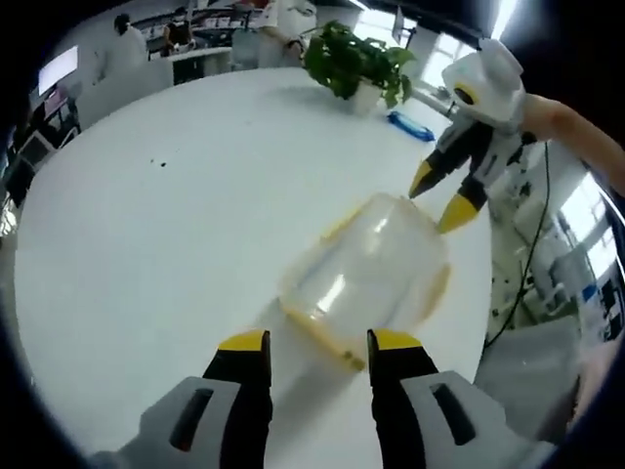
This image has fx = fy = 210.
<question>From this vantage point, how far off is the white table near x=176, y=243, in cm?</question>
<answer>The range from the camera to the white table near x=176, y=243 is 20.3 cm.</answer>
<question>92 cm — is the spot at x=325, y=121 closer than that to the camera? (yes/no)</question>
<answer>Yes.</answer>
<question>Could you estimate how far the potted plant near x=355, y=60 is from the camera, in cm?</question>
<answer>The estimated depth of the potted plant near x=355, y=60 from the camera is 40.0 cm.</answer>
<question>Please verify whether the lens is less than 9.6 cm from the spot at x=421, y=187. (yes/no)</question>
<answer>No.</answer>
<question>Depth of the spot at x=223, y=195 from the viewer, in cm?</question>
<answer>Seen from the camera, the spot at x=223, y=195 lies at a depth of 26.0 cm.</answer>
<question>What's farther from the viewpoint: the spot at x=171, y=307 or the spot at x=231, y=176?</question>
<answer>Of the pair the spot at x=171, y=307 and the spot at x=231, y=176, the one farther out is the spot at x=231, y=176.</answer>
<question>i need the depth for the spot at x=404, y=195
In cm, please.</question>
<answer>In camera coordinates, the spot at x=404, y=195 has a depth of 36.1 cm.</answer>
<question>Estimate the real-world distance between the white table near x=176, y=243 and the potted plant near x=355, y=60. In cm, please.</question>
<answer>The distance from the white table near x=176, y=243 to the potted plant near x=355, y=60 is 58.0 cm.</answer>
